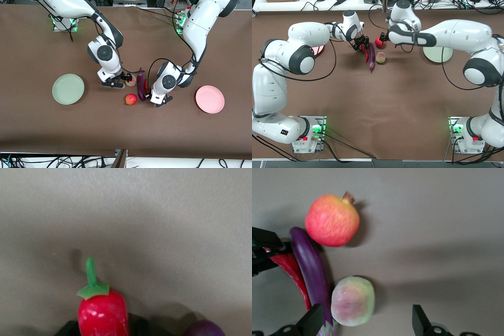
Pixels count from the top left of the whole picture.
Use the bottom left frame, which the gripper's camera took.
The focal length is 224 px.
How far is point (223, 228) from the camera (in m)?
0.142
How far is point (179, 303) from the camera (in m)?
0.152
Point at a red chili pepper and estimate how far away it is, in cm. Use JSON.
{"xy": [104, 334], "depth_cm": 12.5}
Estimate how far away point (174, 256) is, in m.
0.144
